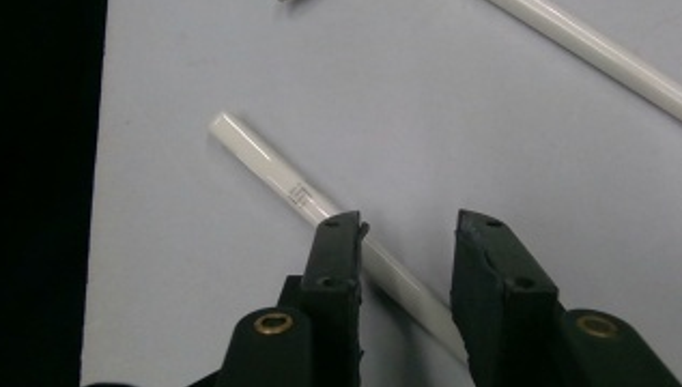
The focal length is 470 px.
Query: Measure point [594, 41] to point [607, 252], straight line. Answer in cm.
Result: 6.1
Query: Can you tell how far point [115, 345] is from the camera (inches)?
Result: 4.3
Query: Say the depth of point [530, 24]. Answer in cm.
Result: 13.4
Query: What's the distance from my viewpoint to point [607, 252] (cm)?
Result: 10.8
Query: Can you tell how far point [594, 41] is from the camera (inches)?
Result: 5.1
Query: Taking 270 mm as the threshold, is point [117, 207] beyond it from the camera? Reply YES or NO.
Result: NO
